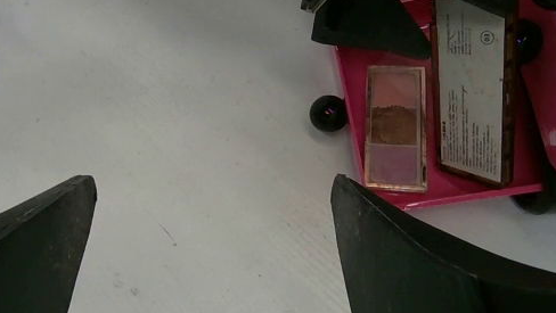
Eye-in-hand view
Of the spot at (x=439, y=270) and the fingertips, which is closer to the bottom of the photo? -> the spot at (x=439, y=270)
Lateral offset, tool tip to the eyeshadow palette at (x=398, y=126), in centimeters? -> 13.5 cm to the right
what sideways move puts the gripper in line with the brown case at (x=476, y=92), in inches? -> 6.5 in to the right
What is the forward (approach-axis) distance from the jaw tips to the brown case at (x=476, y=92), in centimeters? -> approx. 12.5 cm
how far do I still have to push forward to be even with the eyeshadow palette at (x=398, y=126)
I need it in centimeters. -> approx. 14.6 cm
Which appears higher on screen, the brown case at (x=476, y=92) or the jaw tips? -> the brown case at (x=476, y=92)
